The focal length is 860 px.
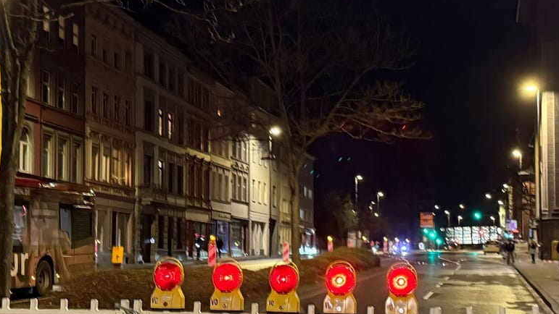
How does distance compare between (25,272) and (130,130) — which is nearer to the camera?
(25,272)

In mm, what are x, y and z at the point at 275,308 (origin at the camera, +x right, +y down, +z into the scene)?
(-48, 2639, 14808)

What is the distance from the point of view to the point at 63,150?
43.8 metres

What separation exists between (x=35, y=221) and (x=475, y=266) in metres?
29.8

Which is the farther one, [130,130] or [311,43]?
[130,130]

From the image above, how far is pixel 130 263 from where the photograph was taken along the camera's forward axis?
154 ft

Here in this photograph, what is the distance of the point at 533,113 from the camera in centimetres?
7682

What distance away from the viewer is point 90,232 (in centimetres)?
2667

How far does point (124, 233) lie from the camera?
49.7 meters

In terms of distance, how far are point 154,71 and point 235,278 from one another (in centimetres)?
4324

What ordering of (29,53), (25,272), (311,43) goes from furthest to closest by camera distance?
(311,43)
(25,272)
(29,53)

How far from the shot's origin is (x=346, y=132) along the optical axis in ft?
106

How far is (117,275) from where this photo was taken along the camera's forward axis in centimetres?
1846

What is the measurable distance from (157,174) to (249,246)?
2240 centimetres

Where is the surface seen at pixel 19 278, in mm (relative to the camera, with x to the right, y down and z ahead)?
(-6310, 3011, 21546)

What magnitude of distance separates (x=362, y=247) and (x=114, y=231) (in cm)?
1384

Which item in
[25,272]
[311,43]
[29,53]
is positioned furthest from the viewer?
[311,43]

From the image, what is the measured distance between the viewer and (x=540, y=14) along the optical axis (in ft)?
179

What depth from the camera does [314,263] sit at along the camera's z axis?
98.0 feet

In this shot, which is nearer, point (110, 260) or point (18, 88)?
point (18, 88)

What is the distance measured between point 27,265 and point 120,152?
28.9 metres

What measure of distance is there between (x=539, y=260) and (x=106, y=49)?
28.7 meters

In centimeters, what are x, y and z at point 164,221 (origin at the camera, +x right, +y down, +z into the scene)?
(-720, 414, 5543)
